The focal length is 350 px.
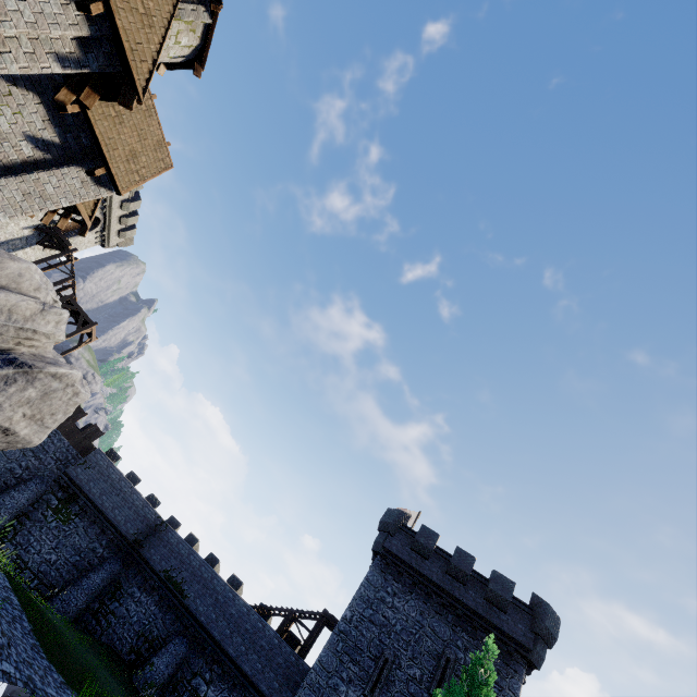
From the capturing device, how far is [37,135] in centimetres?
936

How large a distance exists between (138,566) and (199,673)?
9177 mm

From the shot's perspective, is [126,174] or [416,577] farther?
[416,577]

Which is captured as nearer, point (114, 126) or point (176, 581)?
point (114, 126)

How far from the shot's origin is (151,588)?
2581 centimetres

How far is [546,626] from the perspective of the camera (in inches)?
791

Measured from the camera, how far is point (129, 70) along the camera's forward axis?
25.2 feet

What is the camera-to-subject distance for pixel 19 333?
619 centimetres

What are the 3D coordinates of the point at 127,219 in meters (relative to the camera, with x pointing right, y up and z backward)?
(-23.20, 13.57, -36.66)

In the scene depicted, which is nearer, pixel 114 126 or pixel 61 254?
pixel 114 126

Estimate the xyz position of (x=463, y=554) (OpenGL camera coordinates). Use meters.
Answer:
(7.60, -13.66, -23.06)

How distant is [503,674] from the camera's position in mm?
19250

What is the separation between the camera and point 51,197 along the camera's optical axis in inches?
389

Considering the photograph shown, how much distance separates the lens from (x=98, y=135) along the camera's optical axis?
9.97 meters

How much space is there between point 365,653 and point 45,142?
27134 mm

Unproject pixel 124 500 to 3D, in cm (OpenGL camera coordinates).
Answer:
(-1817, -1234, -2830)

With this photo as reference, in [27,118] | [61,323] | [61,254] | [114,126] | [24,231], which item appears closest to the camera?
[61,323]

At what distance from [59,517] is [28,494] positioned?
2741 millimetres

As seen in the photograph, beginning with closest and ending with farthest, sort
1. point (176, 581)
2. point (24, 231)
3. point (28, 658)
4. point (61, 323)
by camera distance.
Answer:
point (61, 323) → point (28, 658) → point (176, 581) → point (24, 231)

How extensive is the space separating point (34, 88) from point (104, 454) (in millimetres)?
27495

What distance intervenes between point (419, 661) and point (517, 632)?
5972 mm

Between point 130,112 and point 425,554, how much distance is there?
27.5 m

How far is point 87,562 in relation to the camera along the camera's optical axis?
26312 mm
